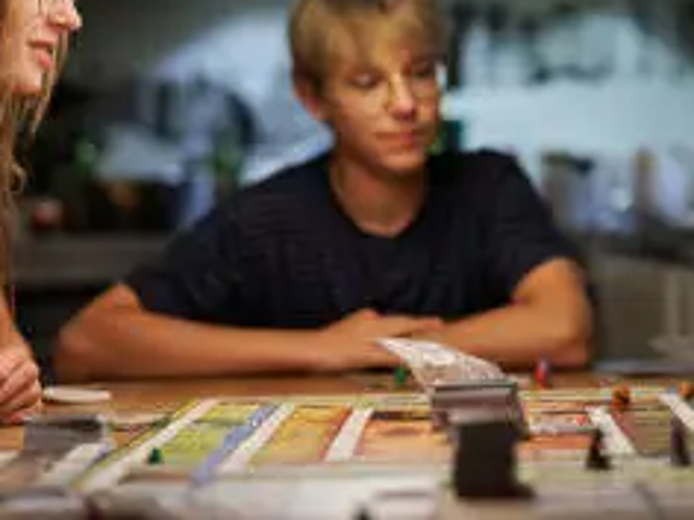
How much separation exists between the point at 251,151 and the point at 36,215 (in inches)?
20.9

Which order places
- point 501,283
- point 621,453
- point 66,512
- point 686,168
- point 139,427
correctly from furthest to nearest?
point 686,168 > point 501,283 > point 139,427 > point 621,453 > point 66,512

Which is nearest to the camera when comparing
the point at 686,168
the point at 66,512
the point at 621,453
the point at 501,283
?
the point at 66,512

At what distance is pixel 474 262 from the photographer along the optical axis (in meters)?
2.62

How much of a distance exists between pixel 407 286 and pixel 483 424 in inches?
53.8

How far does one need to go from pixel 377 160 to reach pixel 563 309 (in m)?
0.37

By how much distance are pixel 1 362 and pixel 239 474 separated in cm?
48

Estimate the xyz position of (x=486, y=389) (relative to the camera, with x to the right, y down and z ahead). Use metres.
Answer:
(0.11, 0.11, 1.63)

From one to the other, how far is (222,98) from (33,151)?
463 millimetres

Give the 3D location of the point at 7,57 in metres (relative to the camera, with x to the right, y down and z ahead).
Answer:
(-0.32, -0.19, 1.92)

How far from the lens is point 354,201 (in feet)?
8.80

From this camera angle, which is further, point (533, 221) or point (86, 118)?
point (86, 118)

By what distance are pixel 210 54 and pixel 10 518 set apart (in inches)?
147

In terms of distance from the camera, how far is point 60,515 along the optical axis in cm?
119

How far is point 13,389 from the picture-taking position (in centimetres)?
179

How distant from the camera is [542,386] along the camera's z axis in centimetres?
199

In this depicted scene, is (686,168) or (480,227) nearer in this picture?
(480,227)

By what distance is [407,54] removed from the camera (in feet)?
8.54

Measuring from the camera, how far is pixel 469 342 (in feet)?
7.51

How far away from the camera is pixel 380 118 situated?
2573 mm

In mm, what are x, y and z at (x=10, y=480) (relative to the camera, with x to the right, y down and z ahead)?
(-219, 143, 1334)

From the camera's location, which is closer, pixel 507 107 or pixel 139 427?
pixel 139 427

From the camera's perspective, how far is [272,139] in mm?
4829
